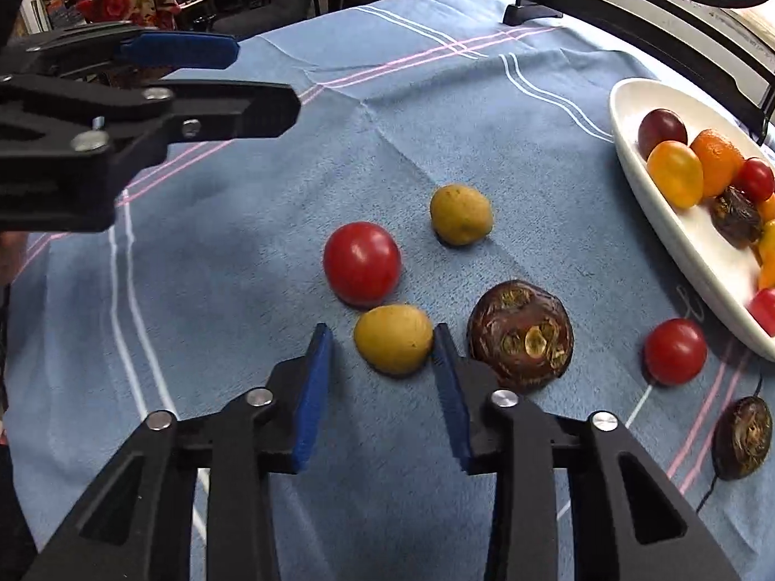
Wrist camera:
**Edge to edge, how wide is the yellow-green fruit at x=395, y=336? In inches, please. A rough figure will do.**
1

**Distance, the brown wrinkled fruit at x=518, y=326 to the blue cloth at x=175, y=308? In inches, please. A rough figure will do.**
6

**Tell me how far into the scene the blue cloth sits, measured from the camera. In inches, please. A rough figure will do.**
5

